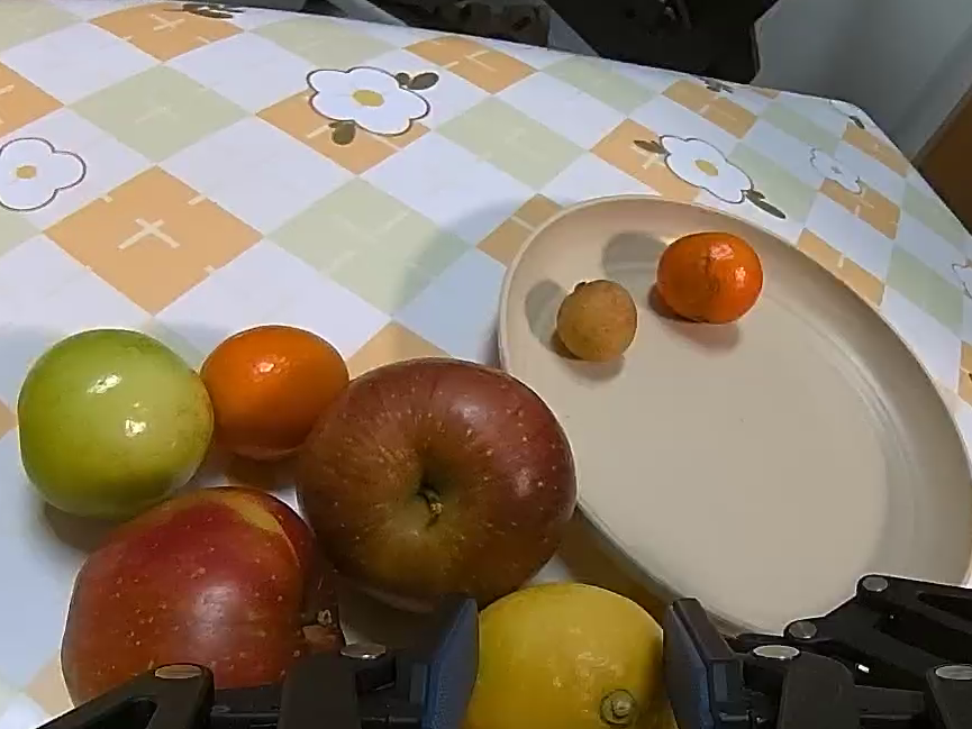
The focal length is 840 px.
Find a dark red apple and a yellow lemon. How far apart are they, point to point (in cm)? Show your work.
Dark red apple: at (436, 482), depth ≈ 18.1 cm
Yellow lemon: at (568, 720), depth ≈ 14.8 cm
Gap across the image ≈ 5.1 cm
Depth gap = 18.1 - 14.8 = 3.3 cm
Straight-line distance = √(gap across the image² + depth gap²) = √(5.1² + 3.3²) = 6.1 cm
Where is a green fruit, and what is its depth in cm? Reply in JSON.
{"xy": [118, 421], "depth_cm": 16.9}
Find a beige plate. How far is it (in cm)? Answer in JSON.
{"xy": [773, 456], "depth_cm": 30.1}
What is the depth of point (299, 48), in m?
0.355
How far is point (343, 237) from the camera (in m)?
0.288
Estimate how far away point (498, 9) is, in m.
1.322
